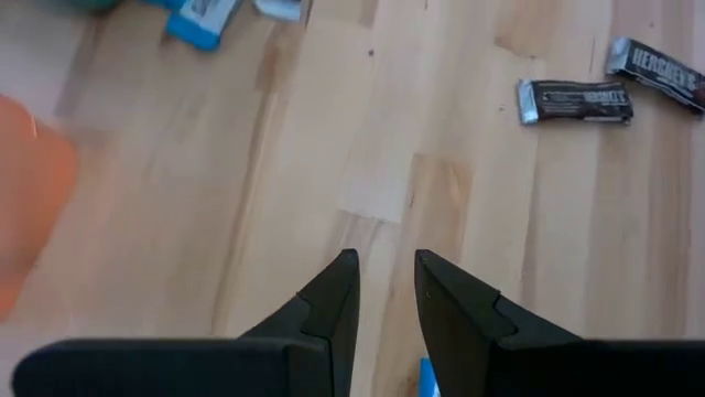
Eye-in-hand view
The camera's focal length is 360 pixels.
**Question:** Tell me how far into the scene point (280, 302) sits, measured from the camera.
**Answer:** Approx. 0.212m

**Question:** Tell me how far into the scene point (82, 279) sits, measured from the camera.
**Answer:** Approx. 0.200m

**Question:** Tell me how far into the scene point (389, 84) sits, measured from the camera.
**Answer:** Approx. 0.241m

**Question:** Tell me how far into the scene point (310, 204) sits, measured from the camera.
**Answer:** Approx. 0.222m

